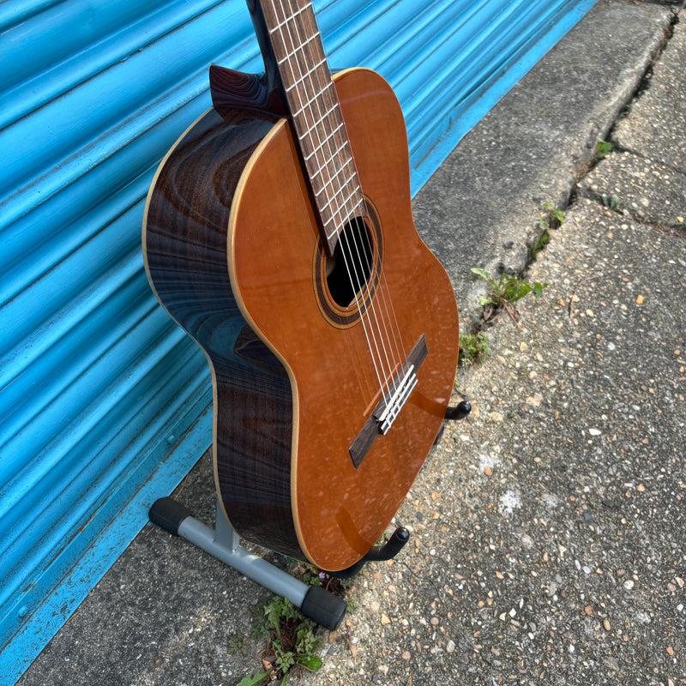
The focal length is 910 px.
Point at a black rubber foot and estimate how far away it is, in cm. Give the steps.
Position in the image: (323, 607)
Edges: (305, 594), (340, 619)
Apparent size = √((340 − 305)² + (619 − 594)²) = 43 px
True size ≈ 5.1 cm
Distance = focal length × true size / apparent size = 910 × 5.1 / 43 = 107.9 cm
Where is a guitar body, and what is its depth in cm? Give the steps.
Position in the image: (301, 327)
Edges: (239, 93), (346, 567)
Apparent size = √((346 − 239)² + (567 − 93)²) = 486 px
True size ≈ 50.8 cm
Distance = focal length × true size / apparent size = 910 × 50.8 / 486 = 95.1 cm
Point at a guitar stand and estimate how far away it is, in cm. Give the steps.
Position in the image: (264, 570)
Edges: (153, 521), (408, 539)
Apparent size = √((408 − 153)² + (539 − 521)²) = 256 px
True size ≈ 31.1 cm
Distance = focal length × true size / apparent size = 910 × 31.1 / 256 = 110.6 cm
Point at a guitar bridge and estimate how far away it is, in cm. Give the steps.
Position in the image: (389, 404)
Edges: (353, 464), (425, 339)
Apparent size = √((425 − 353)² + (464 − 339)²) = 144 px
True size ≈ 17.0 cm
Distance = focal length × true size / apparent size = 910 × 17.0 / 144 = 107.4 cm
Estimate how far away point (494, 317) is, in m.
1.42
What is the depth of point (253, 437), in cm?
95.5
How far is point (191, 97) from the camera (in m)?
1.08
